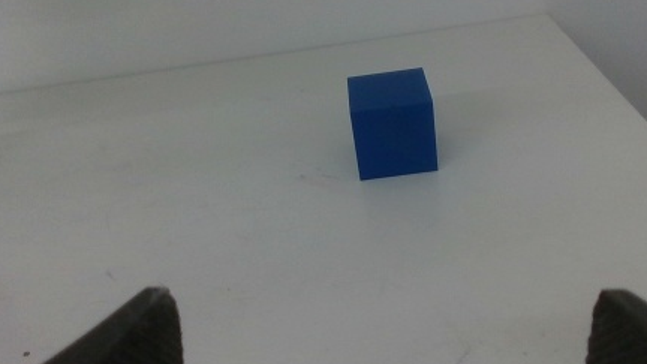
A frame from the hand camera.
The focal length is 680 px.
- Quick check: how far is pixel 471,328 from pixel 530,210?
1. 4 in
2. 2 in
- 1.
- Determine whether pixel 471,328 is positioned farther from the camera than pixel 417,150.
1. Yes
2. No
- 2.
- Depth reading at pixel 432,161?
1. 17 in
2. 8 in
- 1.
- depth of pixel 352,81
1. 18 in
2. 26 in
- 1.
